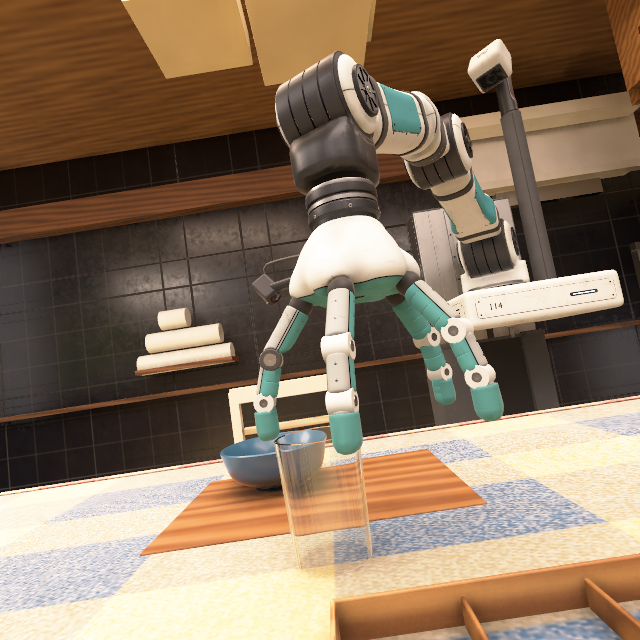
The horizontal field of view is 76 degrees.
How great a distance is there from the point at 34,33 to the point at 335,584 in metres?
2.666

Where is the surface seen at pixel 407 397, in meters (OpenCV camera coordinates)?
(0.598, 0.529, 2.777)

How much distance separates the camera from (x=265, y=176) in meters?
2.857

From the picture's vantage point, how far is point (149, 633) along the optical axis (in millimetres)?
266

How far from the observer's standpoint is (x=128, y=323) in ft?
9.432

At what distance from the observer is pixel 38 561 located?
1.375 ft

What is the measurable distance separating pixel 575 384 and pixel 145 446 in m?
2.960

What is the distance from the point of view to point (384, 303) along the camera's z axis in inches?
112.05

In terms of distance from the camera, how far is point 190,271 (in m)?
2.902

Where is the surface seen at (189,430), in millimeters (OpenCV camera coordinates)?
(-895, 758, 2789)

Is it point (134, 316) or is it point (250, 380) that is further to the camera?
point (134, 316)

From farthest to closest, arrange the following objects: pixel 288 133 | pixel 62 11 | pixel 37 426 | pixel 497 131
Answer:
pixel 37 426 > pixel 497 131 > pixel 62 11 > pixel 288 133

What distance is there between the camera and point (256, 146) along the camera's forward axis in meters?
2.986

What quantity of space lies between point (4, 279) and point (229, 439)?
199.7cm

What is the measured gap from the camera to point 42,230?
2855mm

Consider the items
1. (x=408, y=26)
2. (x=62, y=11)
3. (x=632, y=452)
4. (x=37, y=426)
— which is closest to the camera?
(x=632, y=452)

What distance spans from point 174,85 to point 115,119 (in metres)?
0.521

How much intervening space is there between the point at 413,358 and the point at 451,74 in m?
1.911

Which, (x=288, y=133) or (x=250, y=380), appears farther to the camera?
(x=250, y=380)

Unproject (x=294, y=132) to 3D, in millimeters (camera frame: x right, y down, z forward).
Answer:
(-21, -153, 332)

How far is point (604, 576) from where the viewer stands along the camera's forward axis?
0.752ft

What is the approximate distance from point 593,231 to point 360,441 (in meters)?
3.317

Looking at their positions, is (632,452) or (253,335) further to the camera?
(253,335)
